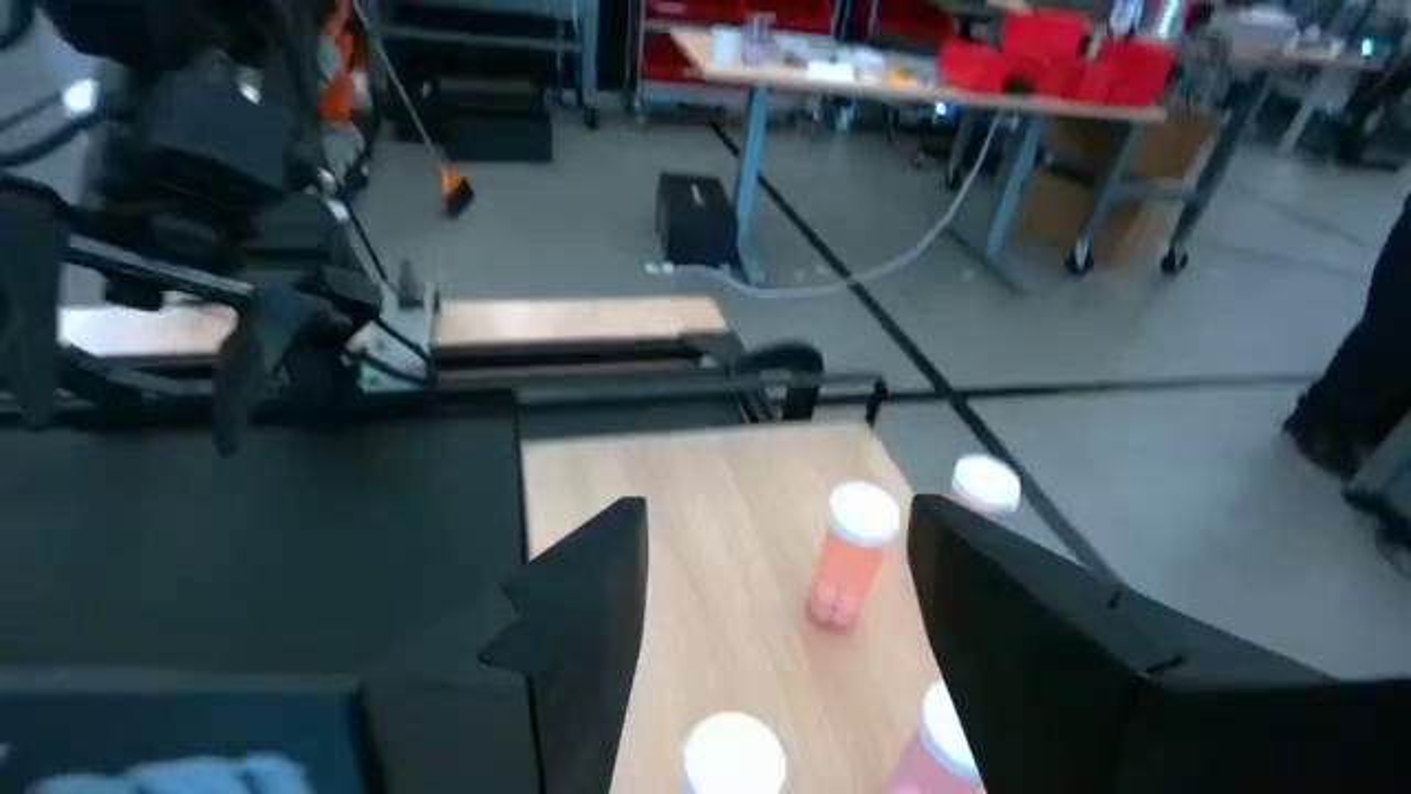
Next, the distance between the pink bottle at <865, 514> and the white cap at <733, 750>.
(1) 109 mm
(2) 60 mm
(1)
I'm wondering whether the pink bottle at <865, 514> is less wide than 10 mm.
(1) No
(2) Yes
(1)
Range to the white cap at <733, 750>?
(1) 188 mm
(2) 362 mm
(1)
